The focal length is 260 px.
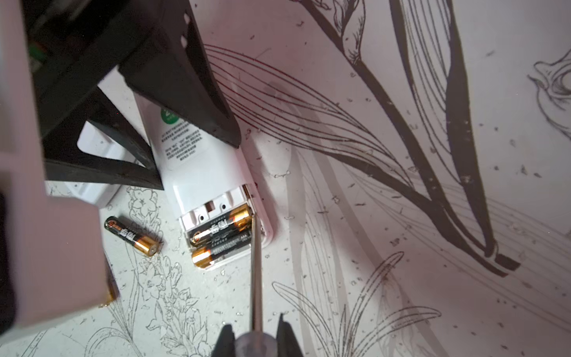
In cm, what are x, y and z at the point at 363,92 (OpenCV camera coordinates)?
(4.2, -4.4, 15.4)

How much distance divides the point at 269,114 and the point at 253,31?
52mm

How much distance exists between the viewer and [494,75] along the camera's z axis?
0.14 m

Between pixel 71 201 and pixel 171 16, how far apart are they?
0.07 metres

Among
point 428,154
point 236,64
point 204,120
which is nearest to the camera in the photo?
point 204,120

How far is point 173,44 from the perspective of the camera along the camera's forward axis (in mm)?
89

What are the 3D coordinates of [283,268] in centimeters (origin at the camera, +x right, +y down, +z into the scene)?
(-0.2, 5.0, 15.5)

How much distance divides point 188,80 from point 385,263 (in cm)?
12.7

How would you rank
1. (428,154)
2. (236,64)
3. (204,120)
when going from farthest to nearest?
(236,64), (428,154), (204,120)

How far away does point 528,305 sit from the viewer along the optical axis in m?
0.13

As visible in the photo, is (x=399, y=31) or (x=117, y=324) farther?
(x=117, y=324)

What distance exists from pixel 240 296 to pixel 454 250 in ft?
0.38

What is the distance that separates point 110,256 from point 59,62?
5.84 inches

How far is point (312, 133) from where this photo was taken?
6.22 inches

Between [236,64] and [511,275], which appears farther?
[236,64]

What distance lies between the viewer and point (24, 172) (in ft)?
0.18

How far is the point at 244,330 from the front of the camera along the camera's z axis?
6.19 inches

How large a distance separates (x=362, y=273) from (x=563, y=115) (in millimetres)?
111

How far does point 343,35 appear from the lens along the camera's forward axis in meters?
0.16

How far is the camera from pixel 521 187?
0.447 ft

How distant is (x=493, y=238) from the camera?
137 millimetres

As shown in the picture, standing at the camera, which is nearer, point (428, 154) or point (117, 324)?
point (428, 154)

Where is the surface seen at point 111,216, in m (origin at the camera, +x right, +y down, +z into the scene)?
(-0.131, 0.026, 0.184)
